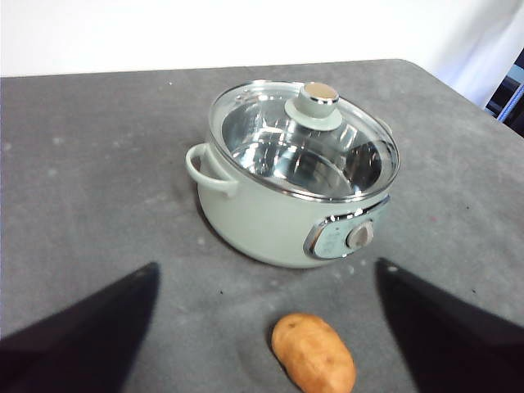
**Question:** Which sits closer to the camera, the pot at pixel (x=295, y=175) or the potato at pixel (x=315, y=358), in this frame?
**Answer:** Pretty sure it's the potato.

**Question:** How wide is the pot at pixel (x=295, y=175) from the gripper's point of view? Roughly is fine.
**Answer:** About 215 millimetres.

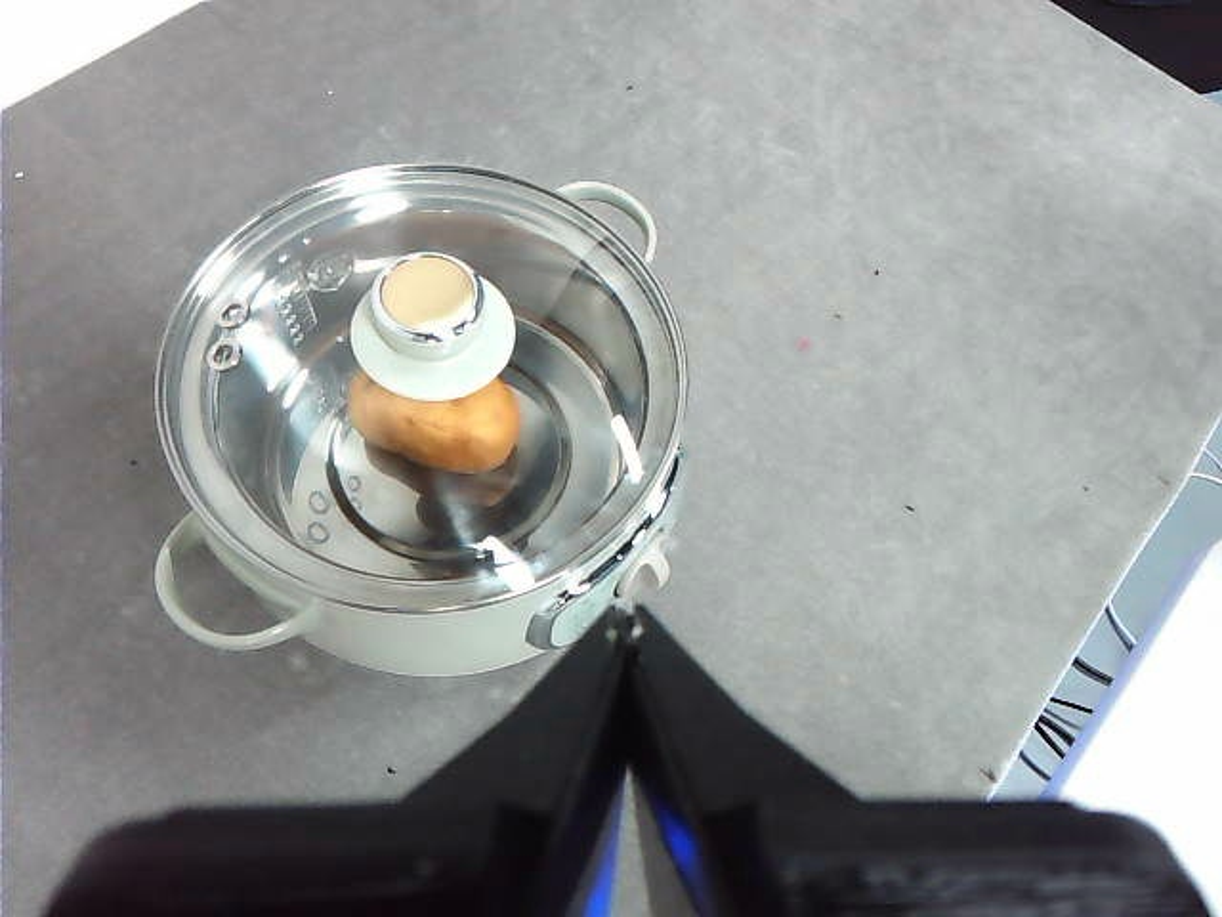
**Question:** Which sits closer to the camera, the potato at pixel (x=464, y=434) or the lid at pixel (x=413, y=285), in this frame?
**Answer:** Pretty sure it's the lid.

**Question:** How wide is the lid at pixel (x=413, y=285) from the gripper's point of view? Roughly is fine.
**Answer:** About 238 millimetres.

